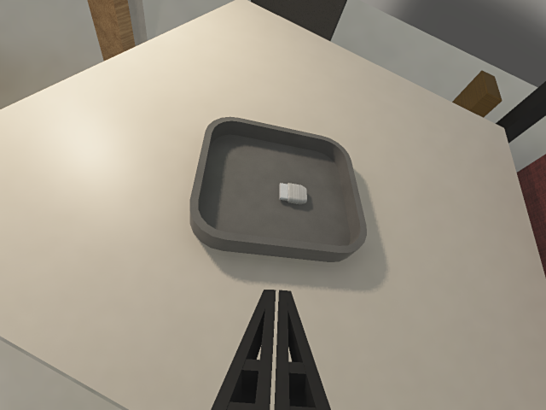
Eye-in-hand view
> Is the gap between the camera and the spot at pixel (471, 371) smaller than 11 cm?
no
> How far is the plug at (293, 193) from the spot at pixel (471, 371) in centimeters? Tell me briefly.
Estimated: 25.6 cm.
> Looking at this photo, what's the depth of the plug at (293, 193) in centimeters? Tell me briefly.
31.0 cm from the camera.
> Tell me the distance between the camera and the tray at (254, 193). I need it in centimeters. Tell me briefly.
Looks like 30.7 cm.
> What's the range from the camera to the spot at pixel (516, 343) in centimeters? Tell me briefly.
Depth: 29.0 cm.
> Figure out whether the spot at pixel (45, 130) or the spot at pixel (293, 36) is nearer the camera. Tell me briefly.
The spot at pixel (45, 130) is closer to the camera.
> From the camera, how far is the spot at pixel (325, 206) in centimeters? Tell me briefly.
It's about 32.4 cm away.
